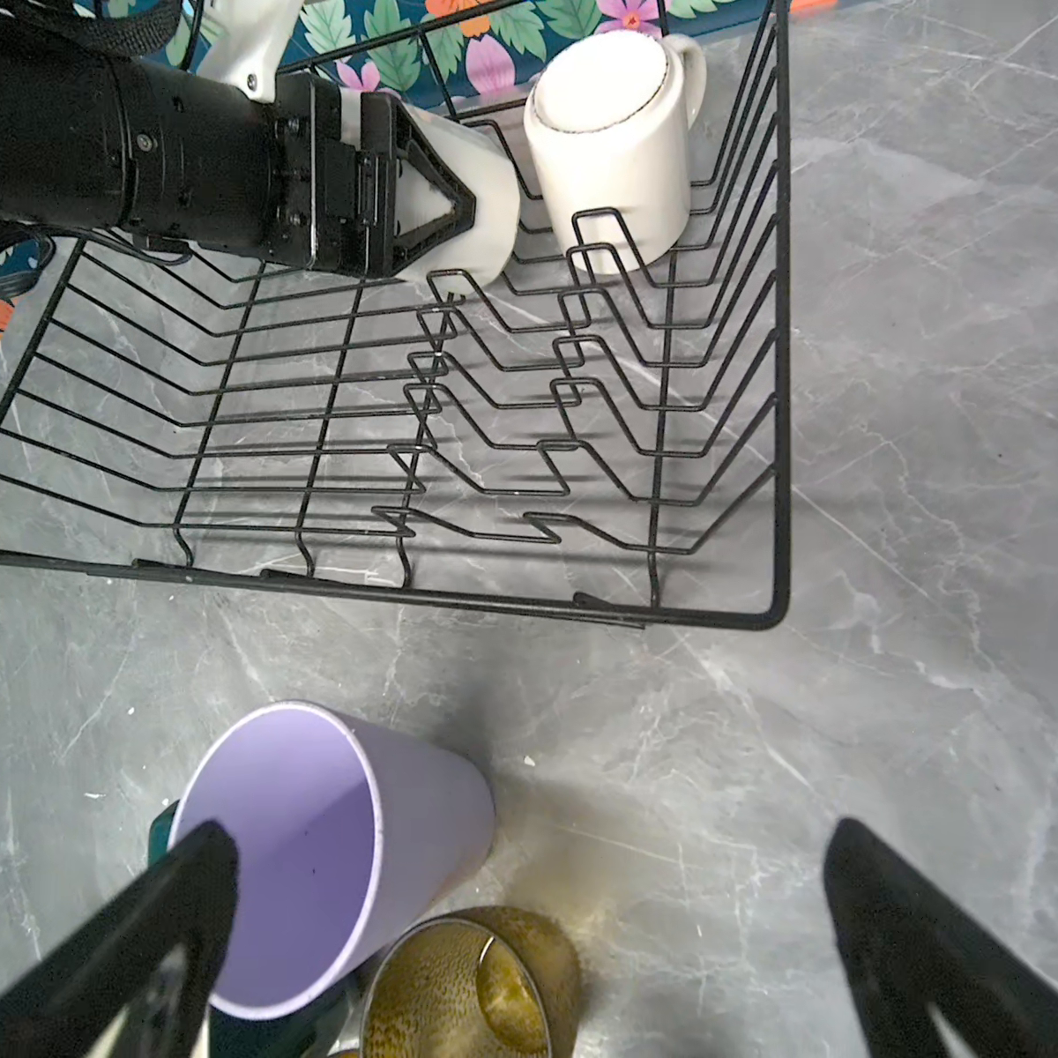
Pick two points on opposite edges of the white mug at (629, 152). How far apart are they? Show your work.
Physical size ≈ 8.5 cm
Edges: (527, 140), (690, 160)
Size in the image = √((690 − 527)² + (160 − 140)²) = 164 px
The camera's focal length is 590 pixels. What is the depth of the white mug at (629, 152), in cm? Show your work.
Depth = focal length × physical size ÷ size in the image = 590 × 8.5 ÷ 164 = 30.6 cm
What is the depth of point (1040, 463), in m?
0.271
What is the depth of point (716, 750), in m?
0.276
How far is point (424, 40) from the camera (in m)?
0.461
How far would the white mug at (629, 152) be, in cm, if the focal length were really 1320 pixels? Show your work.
Depth = focal length × physical size ÷ size in the image = 1320 × 8.5 ÷ 164 = 68.4 cm
